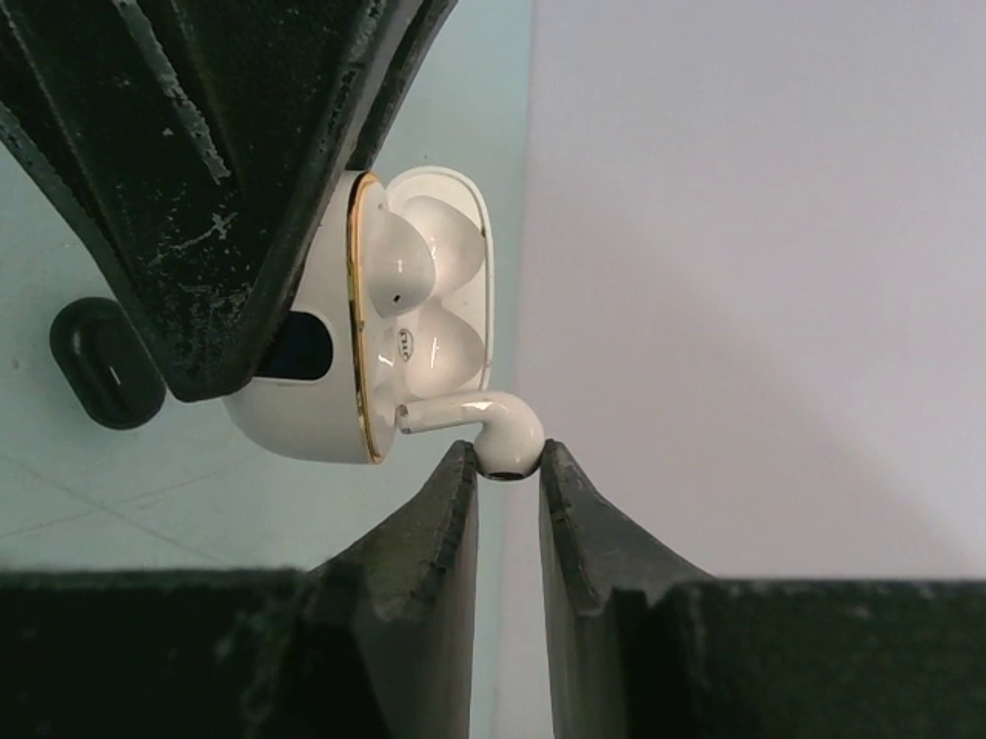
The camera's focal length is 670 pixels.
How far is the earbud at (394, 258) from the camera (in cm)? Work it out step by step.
Actual size ~ 1.7 cm
Opposite edges: (380, 211), (410, 310)
Size in pixels = sqrt((410 - 380)**2 + (310 - 211)**2) = 103 px
Depth = focal length * actual size / size in pixels = 670 * 1.7 / 103 = 11.1 cm
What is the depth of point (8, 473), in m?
0.289
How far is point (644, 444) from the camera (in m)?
0.735
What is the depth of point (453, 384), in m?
0.136
